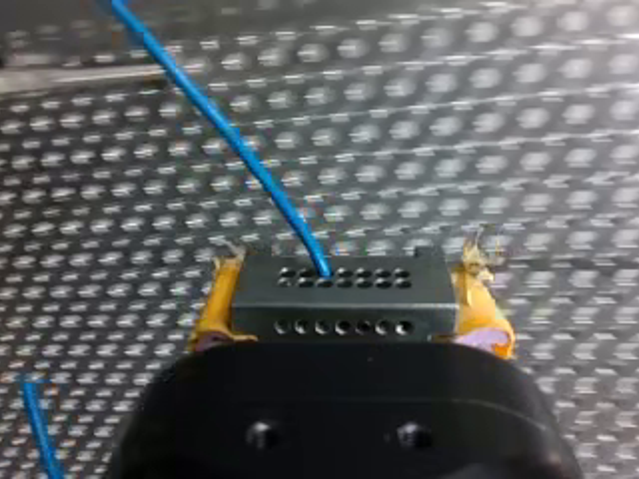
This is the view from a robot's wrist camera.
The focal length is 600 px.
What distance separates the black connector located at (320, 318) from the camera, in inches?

~4.5 in

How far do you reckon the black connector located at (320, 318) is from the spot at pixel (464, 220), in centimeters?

~20.1 cm

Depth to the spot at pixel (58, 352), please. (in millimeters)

~390 mm

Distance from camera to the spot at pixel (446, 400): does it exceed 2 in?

yes

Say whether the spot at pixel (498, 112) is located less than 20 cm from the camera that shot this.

no

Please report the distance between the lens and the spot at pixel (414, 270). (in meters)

~0.123 m

